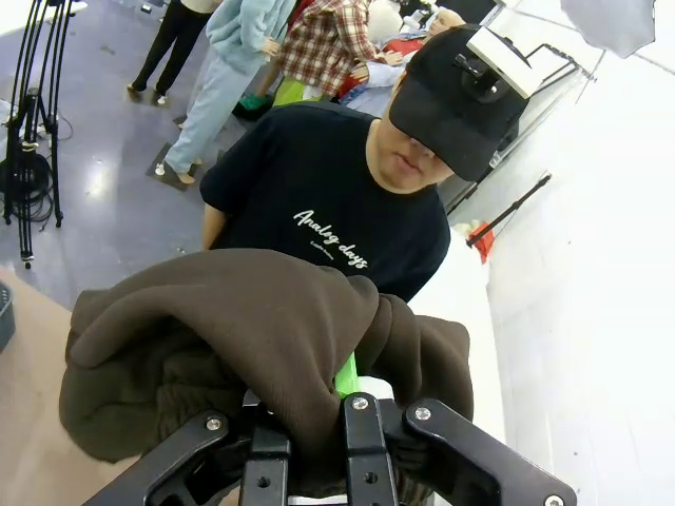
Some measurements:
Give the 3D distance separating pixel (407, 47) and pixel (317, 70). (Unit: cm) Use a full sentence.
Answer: The Euclidean distance from pixel (407, 47) to pixel (317, 70) measures 61.4 cm.
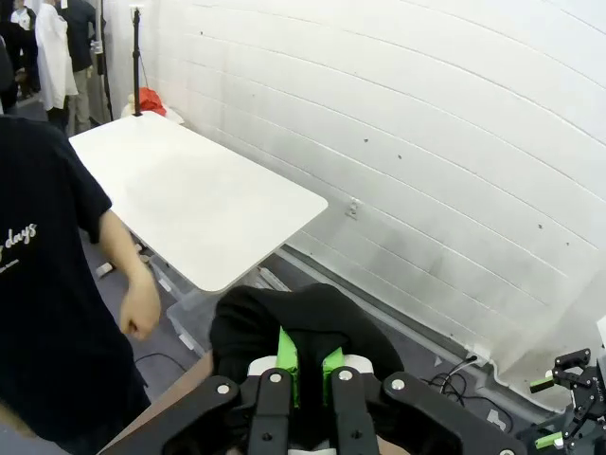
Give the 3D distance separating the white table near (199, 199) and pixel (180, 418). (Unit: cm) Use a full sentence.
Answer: The Euclidean distance from the white table near (199, 199) to pixel (180, 418) measures 111.4 cm.
